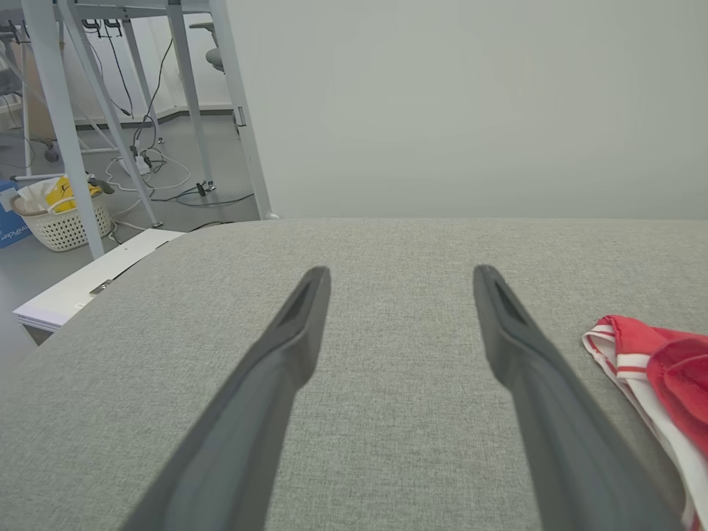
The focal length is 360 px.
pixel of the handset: Handset not found
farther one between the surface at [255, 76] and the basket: The basket
